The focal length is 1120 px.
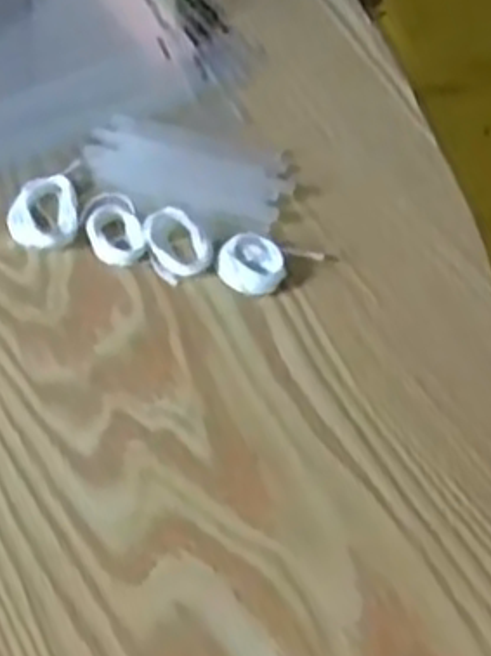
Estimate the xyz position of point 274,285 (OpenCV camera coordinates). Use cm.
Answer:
(1.2, -1.8, 46.6)

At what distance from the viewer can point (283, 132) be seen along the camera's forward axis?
0.517 meters

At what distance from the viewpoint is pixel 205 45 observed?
55.1cm

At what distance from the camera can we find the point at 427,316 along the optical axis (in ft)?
1.535

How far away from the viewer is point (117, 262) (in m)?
0.469

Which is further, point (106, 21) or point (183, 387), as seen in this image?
point (106, 21)

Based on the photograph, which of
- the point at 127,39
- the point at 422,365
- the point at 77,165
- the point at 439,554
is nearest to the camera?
the point at 439,554

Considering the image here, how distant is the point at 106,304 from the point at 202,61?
0.151 meters

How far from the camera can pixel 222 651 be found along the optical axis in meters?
0.379

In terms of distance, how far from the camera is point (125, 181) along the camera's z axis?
49.5cm

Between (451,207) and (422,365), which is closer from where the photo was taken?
(422,365)

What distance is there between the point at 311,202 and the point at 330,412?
10.7cm

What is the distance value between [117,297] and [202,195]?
6.4 centimetres

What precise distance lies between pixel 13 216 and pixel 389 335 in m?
0.168

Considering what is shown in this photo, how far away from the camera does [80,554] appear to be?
39.6 centimetres

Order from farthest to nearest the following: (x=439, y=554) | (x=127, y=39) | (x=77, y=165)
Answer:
(x=127, y=39), (x=77, y=165), (x=439, y=554)

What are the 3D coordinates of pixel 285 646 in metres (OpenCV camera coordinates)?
(0.013, 0.107, 0.383)

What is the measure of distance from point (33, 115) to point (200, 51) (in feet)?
0.299

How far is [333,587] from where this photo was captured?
0.397m

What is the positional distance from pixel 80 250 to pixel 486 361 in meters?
0.173

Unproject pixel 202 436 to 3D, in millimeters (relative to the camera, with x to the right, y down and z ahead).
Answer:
(-17, 41, 426)

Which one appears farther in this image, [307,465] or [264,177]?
[264,177]

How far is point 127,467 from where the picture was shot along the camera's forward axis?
416 millimetres
